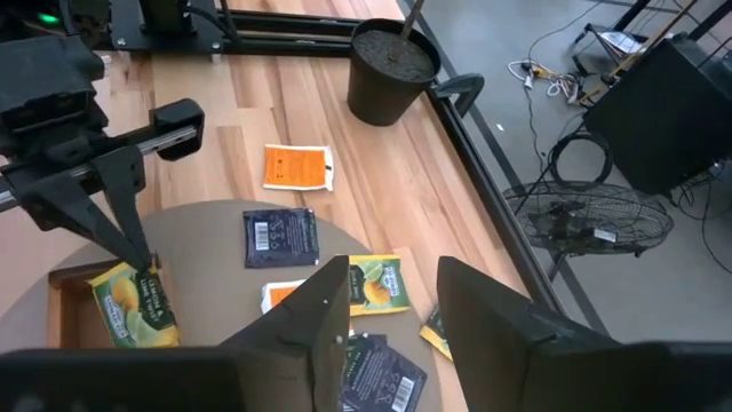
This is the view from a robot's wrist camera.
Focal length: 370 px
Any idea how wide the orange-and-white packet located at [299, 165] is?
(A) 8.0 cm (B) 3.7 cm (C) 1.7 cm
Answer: A
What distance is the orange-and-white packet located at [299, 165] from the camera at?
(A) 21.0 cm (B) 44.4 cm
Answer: B
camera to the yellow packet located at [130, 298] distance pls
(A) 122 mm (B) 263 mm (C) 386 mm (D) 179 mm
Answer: B
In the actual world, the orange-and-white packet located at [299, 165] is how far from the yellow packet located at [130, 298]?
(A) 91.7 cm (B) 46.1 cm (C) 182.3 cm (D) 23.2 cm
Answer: D
